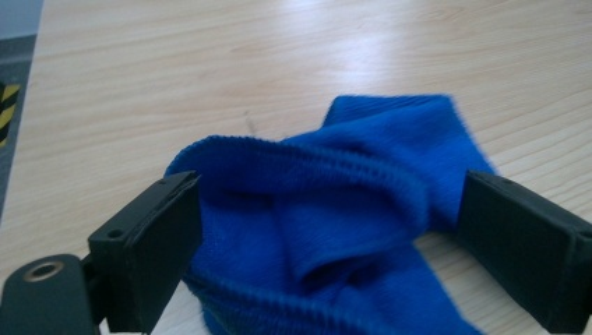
**Depth reading at point x=141, y=296? No need to be exact.**
It's about 64 mm away.

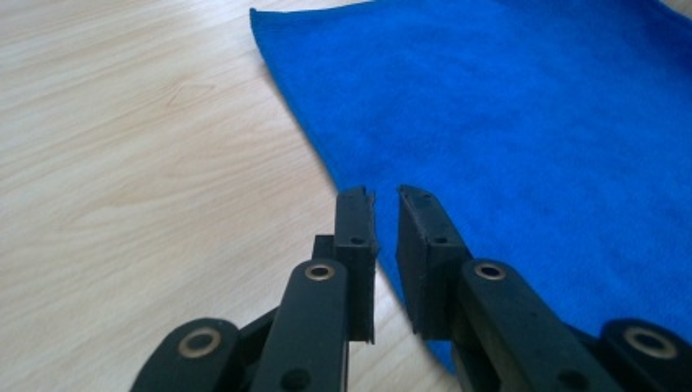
**Depth reading at the cloth at x=508, y=123? No need to be exact.**
It's about 225 mm away.

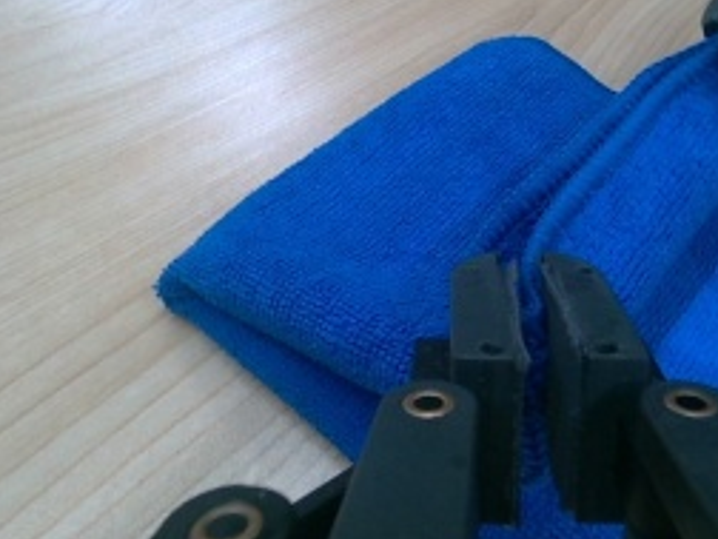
**Depth reading at point x=548, y=377? No need to be exact.**
It's about 88 mm away.

